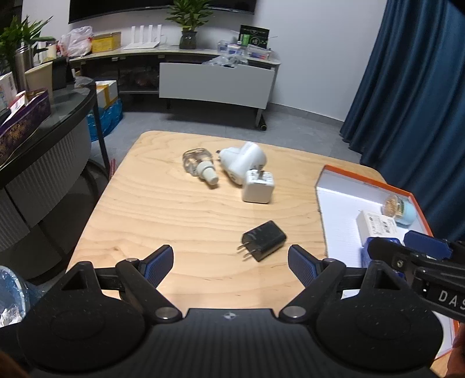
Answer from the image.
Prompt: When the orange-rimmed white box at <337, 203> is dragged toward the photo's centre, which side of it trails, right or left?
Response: Right.

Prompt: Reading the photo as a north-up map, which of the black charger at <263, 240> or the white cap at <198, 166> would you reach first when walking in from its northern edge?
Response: The white cap.

